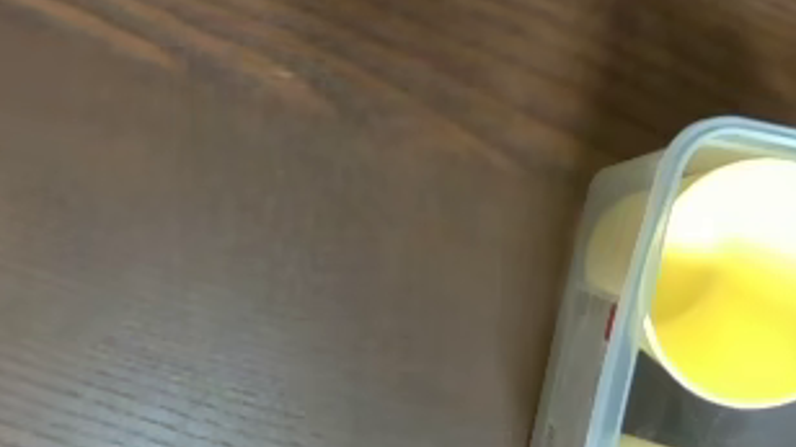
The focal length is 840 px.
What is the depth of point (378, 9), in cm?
32.5
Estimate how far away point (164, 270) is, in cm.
31.6
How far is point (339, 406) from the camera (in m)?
0.327
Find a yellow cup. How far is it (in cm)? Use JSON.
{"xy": [766, 275], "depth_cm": 30.3}
